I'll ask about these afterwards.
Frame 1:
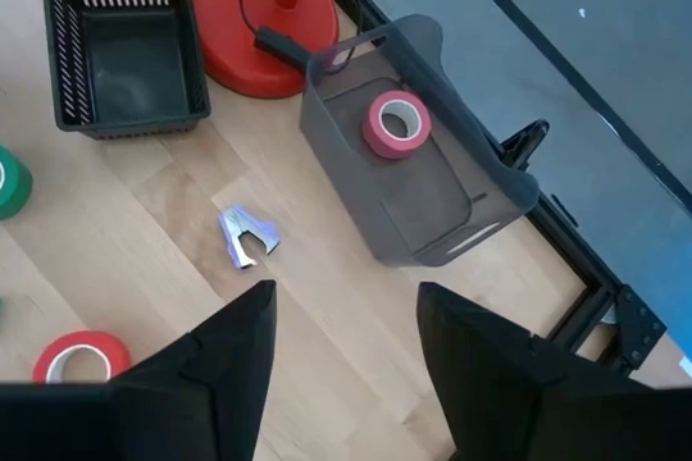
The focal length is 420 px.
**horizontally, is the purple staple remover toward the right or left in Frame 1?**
Left

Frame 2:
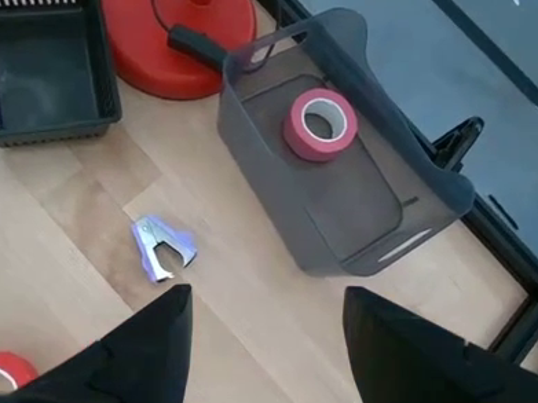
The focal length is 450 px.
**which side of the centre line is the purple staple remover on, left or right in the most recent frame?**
Left

